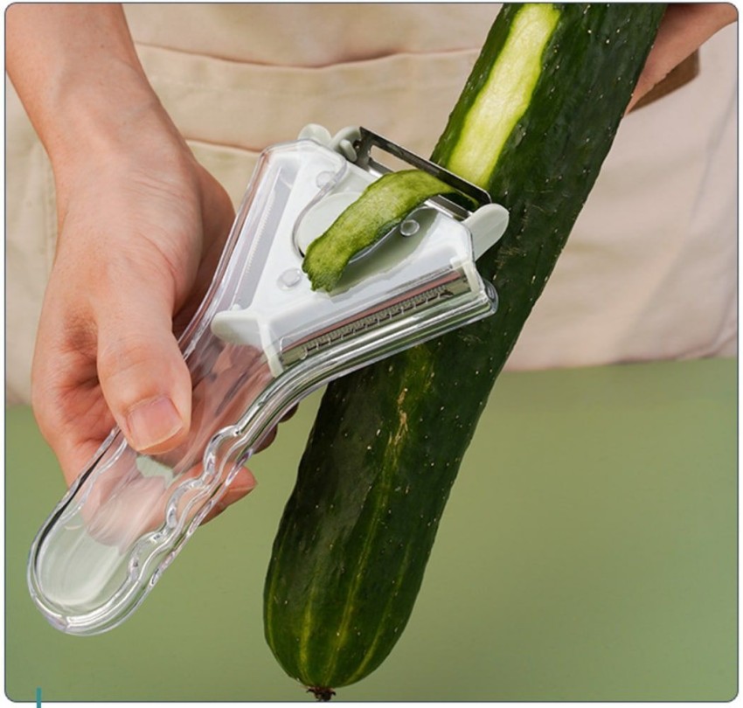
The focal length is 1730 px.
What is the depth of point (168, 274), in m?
0.56
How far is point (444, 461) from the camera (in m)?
0.55
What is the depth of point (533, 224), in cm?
53.6
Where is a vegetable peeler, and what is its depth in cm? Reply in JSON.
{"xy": [265, 359], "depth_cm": 50.2}
